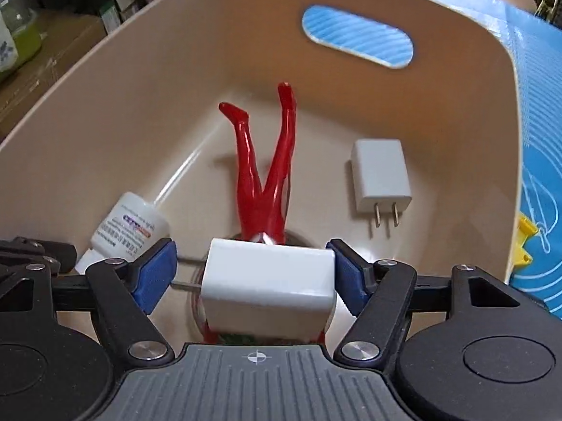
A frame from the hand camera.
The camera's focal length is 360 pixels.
Could you tell me the width of the white charger near (266, 282)?
(A) 85 millimetres
(B) 120 millimetres
(C) 60 millimetres
(D) 43 millimetres
Answer: (D)
camera to the beige basket near (113, 65) distance pls
(A) 185 millimetres
(B) 123 millimetres
Answer: (A)
What's the length of the vector from the white pill bottle near (126, 227) to the white charger near (266, 282)?
(A) 62 millimetres
(B) 30 millimetres
(C) 127 millimetres
Answer: (C)
